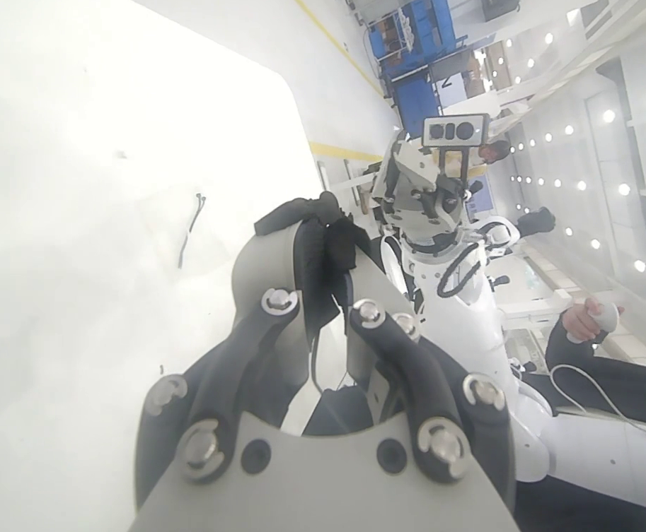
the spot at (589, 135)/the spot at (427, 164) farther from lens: the spot at (589, 135)
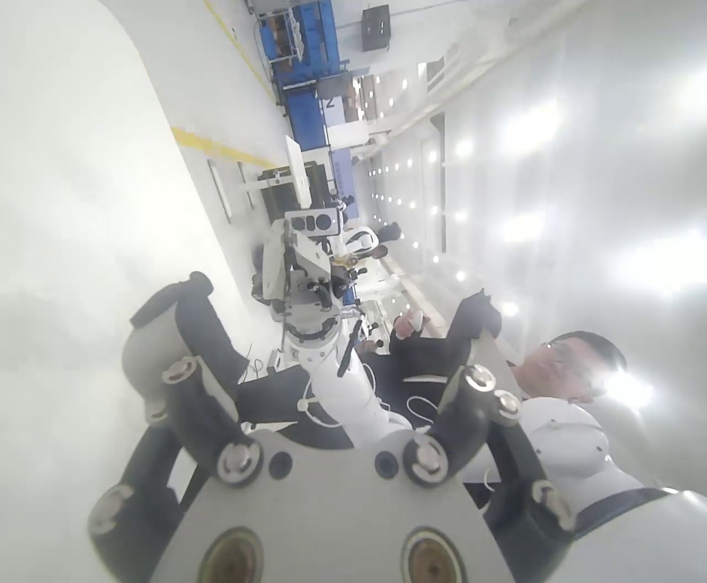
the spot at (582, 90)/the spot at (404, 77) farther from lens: the spot at (404, 77)
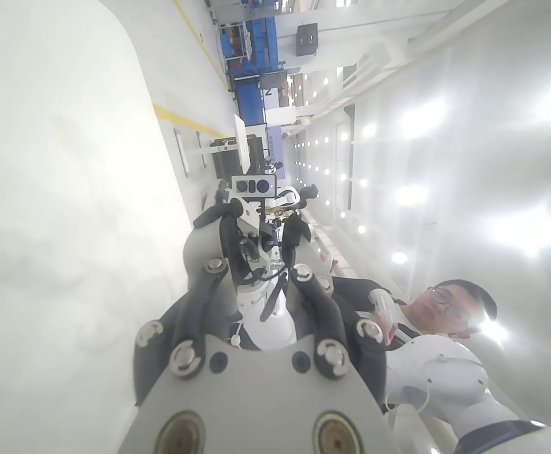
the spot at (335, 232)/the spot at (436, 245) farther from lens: the spot at (335, 232)
